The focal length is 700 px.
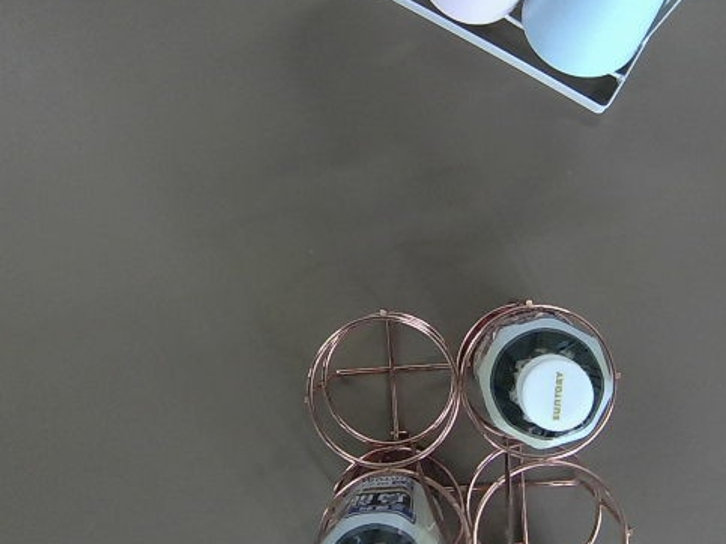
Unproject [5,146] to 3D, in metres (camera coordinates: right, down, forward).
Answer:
(-0.268, -0.094, 0.538)

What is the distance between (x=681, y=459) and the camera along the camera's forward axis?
492 millimetres

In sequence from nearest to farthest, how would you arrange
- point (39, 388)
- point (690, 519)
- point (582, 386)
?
point (582, 386), point (690, 519), point (39, 388)

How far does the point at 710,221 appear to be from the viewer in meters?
0.497

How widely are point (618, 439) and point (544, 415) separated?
0.217 m

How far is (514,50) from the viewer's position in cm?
50.8

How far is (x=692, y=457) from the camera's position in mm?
491

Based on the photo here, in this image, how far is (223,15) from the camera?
53.1cm

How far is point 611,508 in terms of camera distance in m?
0.492

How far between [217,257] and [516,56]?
0.265m

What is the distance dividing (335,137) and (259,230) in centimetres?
8.9

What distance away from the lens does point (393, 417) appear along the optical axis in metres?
0.508

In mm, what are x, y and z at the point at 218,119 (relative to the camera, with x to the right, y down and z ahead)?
(-107, -114, 528)

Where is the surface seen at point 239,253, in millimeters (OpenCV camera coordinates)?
(-91, -14, 523)

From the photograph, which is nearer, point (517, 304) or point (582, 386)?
point (582, 386)

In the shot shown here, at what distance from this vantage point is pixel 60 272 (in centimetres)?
53.1

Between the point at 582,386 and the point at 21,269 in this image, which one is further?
the point at 21,269

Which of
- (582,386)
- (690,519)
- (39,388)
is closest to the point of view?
(582,386)

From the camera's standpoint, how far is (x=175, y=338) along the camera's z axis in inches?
20.60

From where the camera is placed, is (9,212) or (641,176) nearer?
(641,176)

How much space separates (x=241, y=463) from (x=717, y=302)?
14.40 inches

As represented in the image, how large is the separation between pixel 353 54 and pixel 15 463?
392 mm

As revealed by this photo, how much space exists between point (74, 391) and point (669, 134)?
47.6 cm
